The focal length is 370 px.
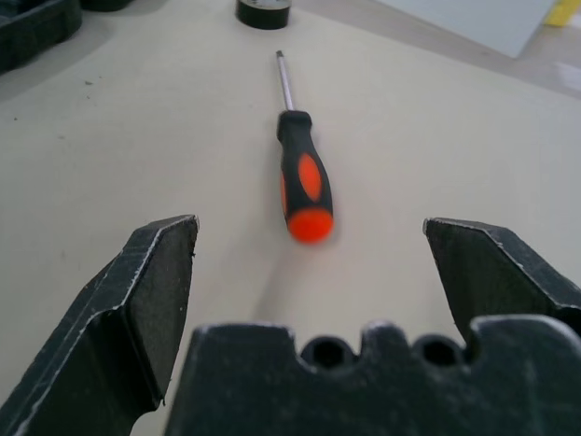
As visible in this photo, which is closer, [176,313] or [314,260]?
[176,313]

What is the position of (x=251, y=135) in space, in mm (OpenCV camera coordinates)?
(-24, -51, 226)

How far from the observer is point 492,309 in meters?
0.073

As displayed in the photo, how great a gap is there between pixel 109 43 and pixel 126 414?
0.276 meters

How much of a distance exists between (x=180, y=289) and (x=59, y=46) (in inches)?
9.78

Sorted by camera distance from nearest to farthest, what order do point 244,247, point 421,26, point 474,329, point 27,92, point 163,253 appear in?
point 474,329, point 163,253, point 244,247, point 27,92, point 421,26

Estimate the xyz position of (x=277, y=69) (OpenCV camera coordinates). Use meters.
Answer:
(-0.010, -0.115, 0.284)

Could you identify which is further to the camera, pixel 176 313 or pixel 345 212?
pixel 345 212

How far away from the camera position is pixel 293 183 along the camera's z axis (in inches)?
7.64

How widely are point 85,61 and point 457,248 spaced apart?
0.261 metres

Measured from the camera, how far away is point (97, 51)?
0.828 ft

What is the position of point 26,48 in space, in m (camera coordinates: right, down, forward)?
(-0.167, -0.107, 0.229)

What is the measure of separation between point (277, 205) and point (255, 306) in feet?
0.191

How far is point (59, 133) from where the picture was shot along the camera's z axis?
0.198 metres

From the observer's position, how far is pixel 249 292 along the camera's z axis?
0.520ft

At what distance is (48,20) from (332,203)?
0.729 ft

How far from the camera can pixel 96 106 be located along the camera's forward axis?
21.7 cm

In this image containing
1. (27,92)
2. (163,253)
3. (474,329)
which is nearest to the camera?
(474,329)

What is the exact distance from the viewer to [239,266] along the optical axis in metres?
0.166

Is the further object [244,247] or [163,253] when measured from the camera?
[244,247]

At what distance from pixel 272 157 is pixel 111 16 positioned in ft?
0.639

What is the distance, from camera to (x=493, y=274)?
0.073 metres

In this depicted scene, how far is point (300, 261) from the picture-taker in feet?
0.570
